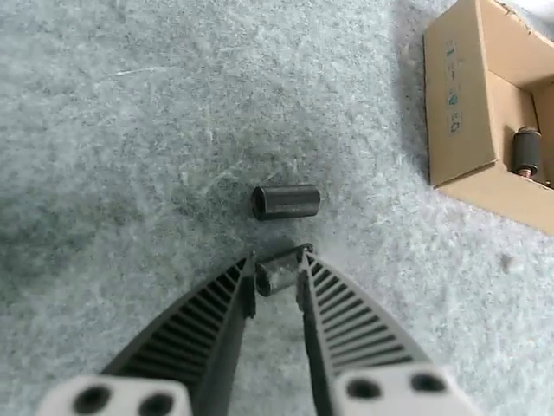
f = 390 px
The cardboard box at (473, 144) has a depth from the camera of 256 millimetres.
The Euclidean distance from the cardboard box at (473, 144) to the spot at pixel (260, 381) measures 197 millimetres.
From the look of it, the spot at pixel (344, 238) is 233 millimetres from the camera.
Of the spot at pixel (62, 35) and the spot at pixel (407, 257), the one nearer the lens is the spot at pixel (62, 35).
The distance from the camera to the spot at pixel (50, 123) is 175 millimetres.
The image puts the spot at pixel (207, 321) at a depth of 100 millimetres.
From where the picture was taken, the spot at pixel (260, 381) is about 184 millimetres away.
